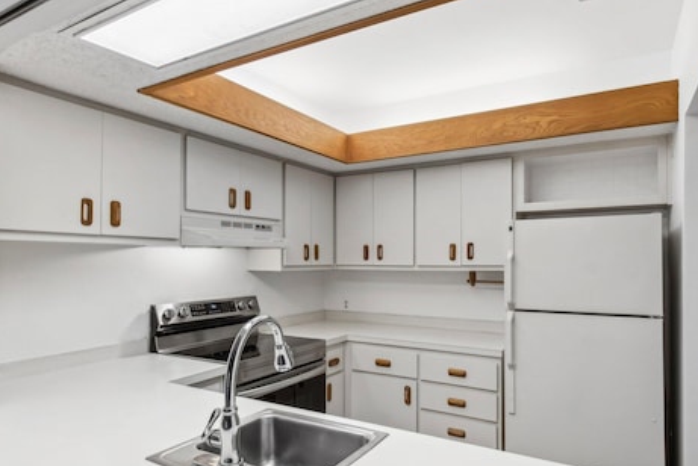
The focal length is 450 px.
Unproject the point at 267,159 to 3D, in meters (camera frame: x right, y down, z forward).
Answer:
(-0.54, -0.49, 3.13)

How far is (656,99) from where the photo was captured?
2.18 metres

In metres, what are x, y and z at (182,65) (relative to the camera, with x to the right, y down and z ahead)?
(-0.62, -0.63, 1.79)

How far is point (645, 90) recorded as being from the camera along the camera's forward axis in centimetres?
221

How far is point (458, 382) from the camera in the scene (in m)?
2.69

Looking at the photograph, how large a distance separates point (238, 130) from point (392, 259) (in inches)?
56.7

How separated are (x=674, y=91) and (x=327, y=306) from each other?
9.55ft

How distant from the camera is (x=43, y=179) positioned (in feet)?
6.60

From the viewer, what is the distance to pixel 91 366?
2.26 m

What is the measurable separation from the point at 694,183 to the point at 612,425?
1204 millimetres

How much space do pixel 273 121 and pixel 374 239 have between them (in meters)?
1.24

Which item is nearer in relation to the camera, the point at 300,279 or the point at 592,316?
the point at 592,316

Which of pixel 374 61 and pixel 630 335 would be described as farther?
pixel 374 61

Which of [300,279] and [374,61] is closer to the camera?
[374,61]

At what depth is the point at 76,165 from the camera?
2125 mm

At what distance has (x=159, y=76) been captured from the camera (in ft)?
6.23

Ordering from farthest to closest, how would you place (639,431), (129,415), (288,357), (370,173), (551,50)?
(370,173) > (551,50) > (639,431) > (129,415) > (288,357)

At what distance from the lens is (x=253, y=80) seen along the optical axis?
284cm

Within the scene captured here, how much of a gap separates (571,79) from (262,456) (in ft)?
8.51

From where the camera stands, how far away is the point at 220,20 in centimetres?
148

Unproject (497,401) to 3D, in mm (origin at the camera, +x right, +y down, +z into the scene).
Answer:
(885, 1005, 2538)

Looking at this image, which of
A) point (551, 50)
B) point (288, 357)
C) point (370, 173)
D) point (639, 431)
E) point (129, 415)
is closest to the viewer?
point (288, 357)

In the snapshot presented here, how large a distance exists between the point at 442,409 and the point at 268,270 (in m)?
1.51
